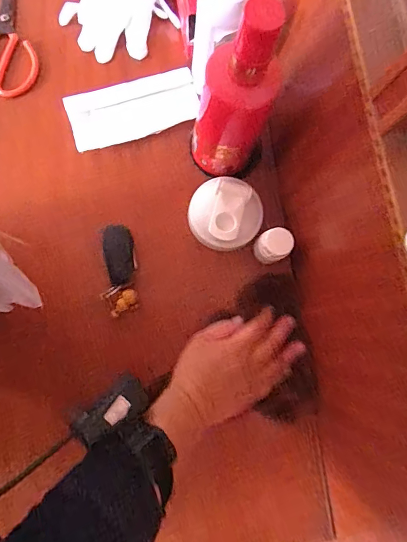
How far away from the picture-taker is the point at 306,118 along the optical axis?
0.45 m

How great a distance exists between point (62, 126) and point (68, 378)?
31.0 cm

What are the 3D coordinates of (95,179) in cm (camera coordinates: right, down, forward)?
(-13.6, -11.6, 48.3)

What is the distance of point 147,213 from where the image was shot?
49.9 centimetres

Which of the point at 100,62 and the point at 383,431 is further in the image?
the point at 100,62

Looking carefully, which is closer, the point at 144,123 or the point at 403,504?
the point at 403,504

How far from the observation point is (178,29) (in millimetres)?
521

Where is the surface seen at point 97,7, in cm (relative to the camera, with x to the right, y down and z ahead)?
(-14.6, -36.3, 50.1)

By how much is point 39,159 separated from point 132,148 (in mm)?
117

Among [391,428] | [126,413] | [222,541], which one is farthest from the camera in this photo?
[222,541]

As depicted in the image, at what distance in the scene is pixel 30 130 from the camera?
489mm

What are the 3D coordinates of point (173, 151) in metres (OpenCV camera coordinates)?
(-0.039, -0.155, 0.497)

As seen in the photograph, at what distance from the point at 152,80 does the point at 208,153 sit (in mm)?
147

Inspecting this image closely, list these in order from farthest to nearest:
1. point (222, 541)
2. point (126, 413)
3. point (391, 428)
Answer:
point (222, 541)
point (126, 413)
point (391, 428)

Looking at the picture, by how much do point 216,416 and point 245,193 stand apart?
249 millimetres

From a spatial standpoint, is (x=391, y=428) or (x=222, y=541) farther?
(x=222, y=541)

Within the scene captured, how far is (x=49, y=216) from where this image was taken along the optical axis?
0.49m

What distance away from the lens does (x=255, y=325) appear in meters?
0.47

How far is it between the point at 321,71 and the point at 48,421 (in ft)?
1.59

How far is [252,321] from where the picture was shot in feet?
1.54

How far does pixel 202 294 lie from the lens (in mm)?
502

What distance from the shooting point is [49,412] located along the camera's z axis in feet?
1.53

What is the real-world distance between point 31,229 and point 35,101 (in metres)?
0.17
